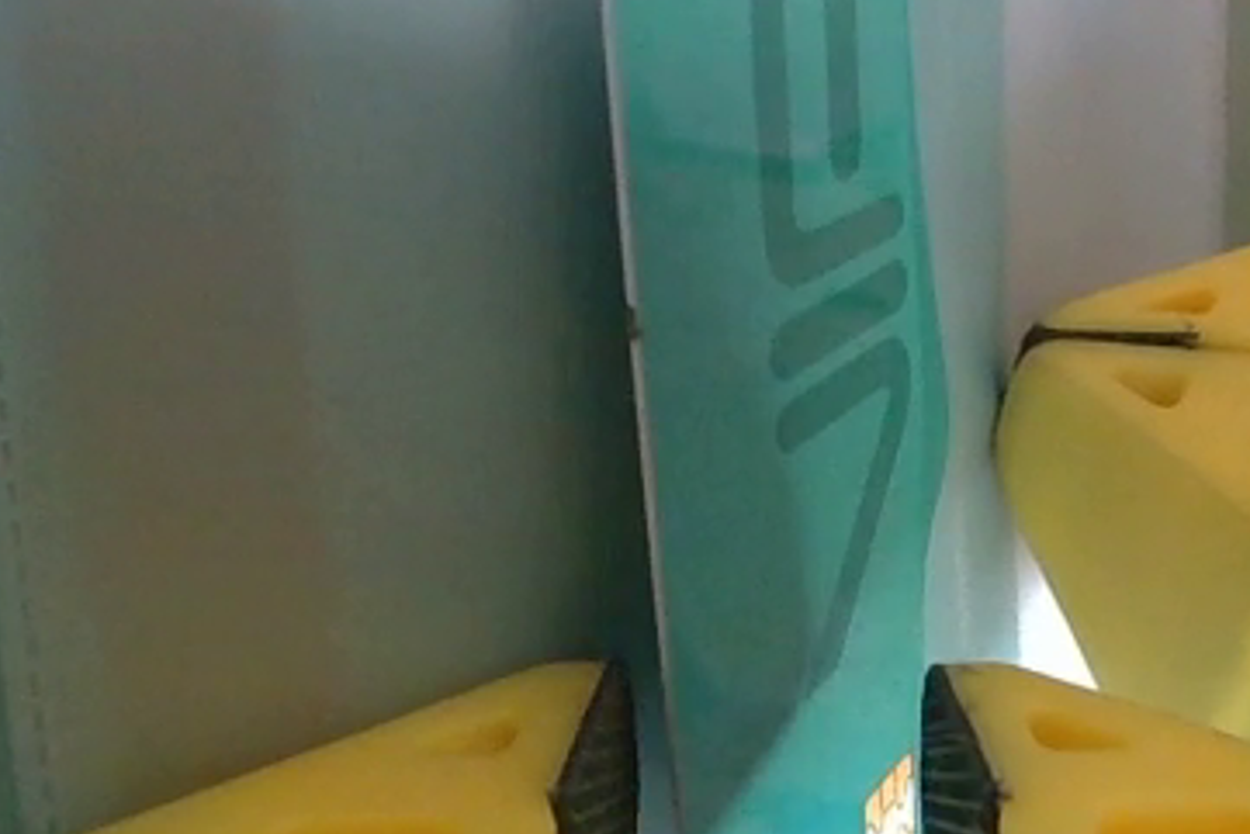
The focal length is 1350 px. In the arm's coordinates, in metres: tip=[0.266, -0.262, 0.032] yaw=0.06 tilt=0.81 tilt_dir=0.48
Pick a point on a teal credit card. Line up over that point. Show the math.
Teal credit card: at (815, 226)
Going straight down, the gripper lands at: (775, 722)
Gap right in the image ≈ 0.006 m
Gap up in the image ≈ 0.034 m
Image right, in the arm's axes = (cos(yaw), sin(yaw)) = (cos(0.06), sin(0.06)) = (0.998, 0.060)
Image up, in the arm's axes = (-sin(yaw), cos(yaw)) = (-0.060, 0.998)
Move = gap right × image right + gap up × image up = 0.006 × (0.998, 0.060) + 0.034 × (-0.060, 0.998) = (0.004, 0.034) m
Target = tip + move = (0.266, -0.262) + (0.004, 0.034) = (0.270, -0.228) m
Distance to move = √(0.004² + 0.034²) = 0.034 m
Lined up before the move (within 0.02 m)? 0.034 ≥ 0.02, so no
